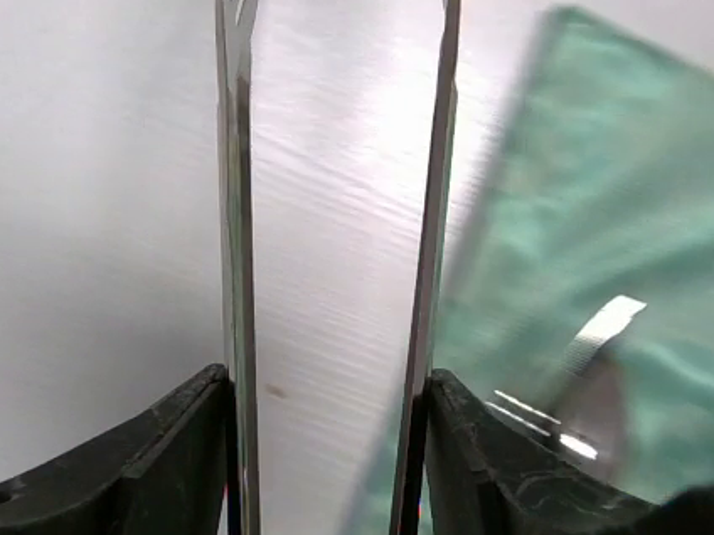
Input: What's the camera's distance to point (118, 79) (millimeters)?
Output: 244 millimeters
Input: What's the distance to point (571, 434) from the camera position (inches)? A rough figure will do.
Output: 11 inches
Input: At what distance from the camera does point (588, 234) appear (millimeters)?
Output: 274 millimeters
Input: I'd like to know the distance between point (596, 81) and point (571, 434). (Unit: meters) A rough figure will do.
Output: 0.15 meters
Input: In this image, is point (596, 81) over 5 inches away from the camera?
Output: yes
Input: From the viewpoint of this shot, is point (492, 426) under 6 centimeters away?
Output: no
